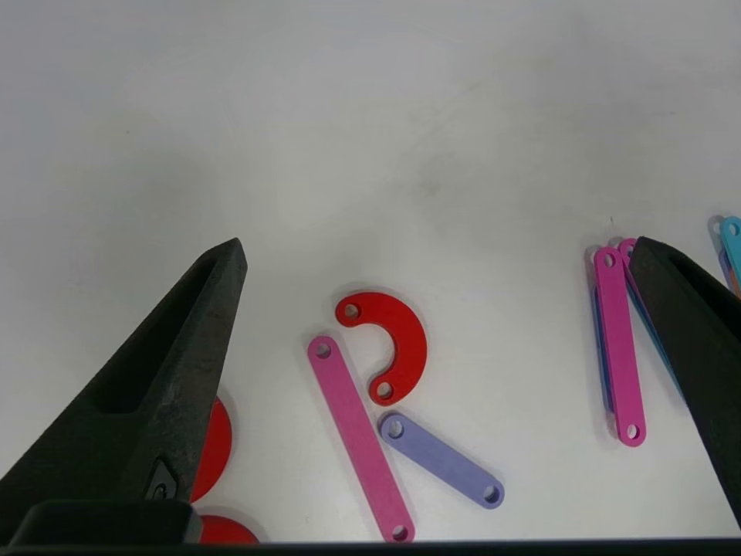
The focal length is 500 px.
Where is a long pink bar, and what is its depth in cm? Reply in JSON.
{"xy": [608, 263], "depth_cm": 33.7}
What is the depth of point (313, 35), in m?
0.323
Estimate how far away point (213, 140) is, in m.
0.298
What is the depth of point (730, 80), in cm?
39.5
